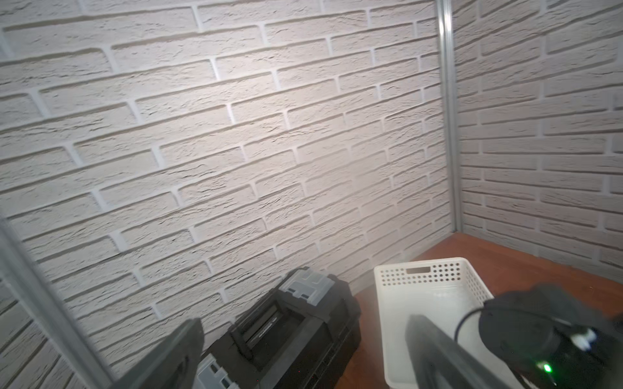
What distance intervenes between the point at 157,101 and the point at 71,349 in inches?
20.01

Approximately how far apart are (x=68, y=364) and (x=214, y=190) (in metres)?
0.421

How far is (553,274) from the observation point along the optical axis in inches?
23.43

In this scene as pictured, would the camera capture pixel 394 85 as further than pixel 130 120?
Yes

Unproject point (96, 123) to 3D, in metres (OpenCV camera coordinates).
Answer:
(-0.414, -0.144, 0.430)

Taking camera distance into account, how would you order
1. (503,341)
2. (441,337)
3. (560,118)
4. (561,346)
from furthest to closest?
1. (560,118)
2. (503,341)
3. (561,346)
4. (441,337)

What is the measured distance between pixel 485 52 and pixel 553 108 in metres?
0.233

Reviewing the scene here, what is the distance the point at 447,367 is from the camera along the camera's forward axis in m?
0.069

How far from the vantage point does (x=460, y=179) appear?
0.847 meters

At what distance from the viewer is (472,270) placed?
1.894 feet

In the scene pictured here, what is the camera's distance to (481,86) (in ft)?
2.264

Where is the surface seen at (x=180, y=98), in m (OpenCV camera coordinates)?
(-0.275, -0.210, 0.478)

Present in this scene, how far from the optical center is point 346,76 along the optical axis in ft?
2.028

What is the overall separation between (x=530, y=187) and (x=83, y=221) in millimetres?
1158

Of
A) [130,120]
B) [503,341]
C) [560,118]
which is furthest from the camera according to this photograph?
[560,118]

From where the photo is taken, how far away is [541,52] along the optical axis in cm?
54.8

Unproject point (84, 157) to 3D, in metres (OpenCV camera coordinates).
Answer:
(-0.440, -0.082, 0.433)

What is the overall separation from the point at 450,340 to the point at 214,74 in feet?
1.920

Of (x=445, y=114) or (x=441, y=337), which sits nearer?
(x=441, y=337)

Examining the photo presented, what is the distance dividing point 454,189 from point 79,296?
1163 millimetres

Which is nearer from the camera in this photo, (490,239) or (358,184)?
(358,184)

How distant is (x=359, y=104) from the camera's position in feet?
2.132

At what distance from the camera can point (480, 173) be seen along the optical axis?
2.554ft
